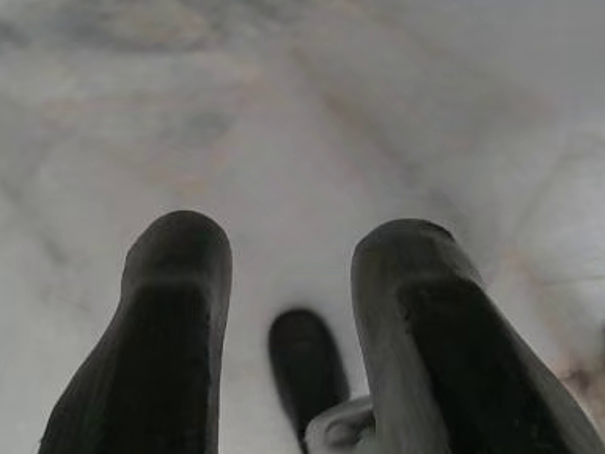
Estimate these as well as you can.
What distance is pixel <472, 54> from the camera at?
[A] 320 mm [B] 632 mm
B
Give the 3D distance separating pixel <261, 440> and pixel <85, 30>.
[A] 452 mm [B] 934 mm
A
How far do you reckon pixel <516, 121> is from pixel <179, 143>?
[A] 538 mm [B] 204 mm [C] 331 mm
C
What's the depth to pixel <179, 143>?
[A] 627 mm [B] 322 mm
A
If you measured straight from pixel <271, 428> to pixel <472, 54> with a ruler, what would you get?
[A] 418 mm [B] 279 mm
A
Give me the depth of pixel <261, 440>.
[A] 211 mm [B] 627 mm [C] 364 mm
B
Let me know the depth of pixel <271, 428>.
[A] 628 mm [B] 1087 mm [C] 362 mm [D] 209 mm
A
